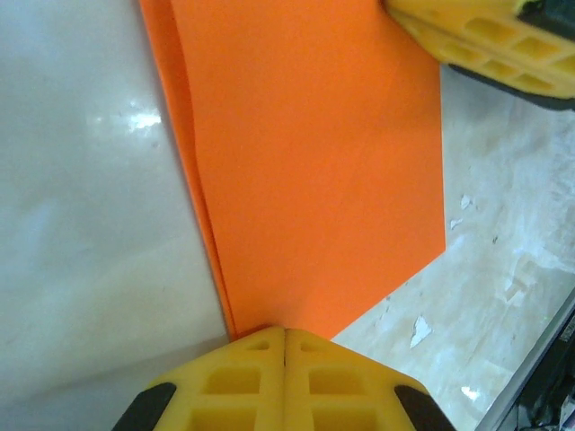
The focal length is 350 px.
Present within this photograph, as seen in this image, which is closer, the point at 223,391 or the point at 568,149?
the point at 223,391

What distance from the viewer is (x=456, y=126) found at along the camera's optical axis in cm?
13.5

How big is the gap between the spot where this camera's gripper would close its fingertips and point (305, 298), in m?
0.014

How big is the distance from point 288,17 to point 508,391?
0.266m

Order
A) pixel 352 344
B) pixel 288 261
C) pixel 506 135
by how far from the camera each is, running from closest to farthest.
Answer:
pixel 288 261, pixel 352 344, pixel 506 135

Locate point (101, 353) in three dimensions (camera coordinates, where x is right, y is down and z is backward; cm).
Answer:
(-3.4, 2.6, -6.7)

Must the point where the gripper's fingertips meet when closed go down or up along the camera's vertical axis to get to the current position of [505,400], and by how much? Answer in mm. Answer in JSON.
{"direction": "down", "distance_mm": 84}

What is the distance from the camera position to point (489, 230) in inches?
6.64

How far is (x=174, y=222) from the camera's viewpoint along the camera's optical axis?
7.2 centimetres

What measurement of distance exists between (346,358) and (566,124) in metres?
0.231

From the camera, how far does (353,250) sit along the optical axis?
0.108 meters

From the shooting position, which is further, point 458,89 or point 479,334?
point 479,334

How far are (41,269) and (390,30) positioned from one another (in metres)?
0.105

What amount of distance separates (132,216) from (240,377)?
0.039 m

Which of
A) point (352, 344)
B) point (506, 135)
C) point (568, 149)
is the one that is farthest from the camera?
point (568, 149)

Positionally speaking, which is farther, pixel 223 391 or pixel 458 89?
pixel 458 89

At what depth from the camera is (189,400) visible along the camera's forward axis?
0.060 metres

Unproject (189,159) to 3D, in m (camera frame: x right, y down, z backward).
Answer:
(-0.019, -0.012, -0.071)

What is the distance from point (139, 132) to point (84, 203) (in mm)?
16

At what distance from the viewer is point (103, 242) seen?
64 mm

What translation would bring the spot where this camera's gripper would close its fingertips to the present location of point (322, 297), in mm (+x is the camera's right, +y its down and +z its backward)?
(11, -11, -9)

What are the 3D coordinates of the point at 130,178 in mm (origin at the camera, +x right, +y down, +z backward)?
(-28, -7, -65)

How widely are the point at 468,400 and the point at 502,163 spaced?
12.6cm

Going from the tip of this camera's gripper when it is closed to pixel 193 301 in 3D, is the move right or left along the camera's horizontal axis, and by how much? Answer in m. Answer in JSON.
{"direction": "left", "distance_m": 0.020}

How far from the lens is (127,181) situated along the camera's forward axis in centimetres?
6.5

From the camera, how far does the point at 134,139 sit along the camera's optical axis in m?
0.065

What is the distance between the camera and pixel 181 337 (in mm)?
77
